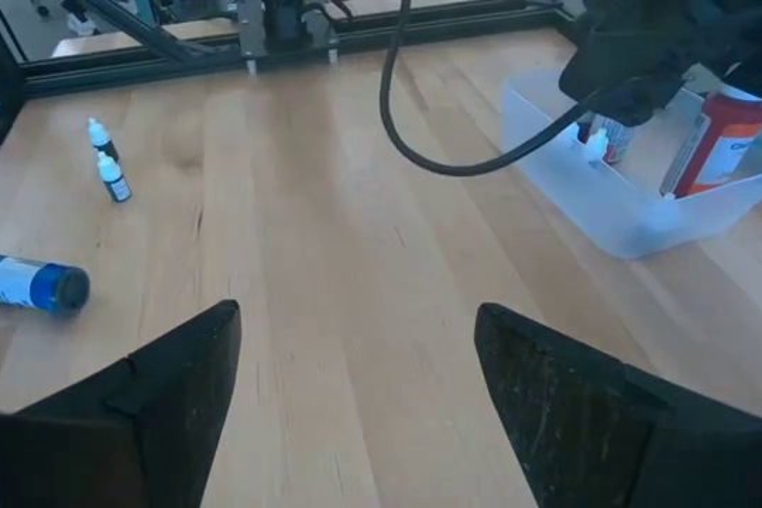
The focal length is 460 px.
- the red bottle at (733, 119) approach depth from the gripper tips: 186 millimeters
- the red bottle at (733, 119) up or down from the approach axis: up
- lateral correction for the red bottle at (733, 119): right
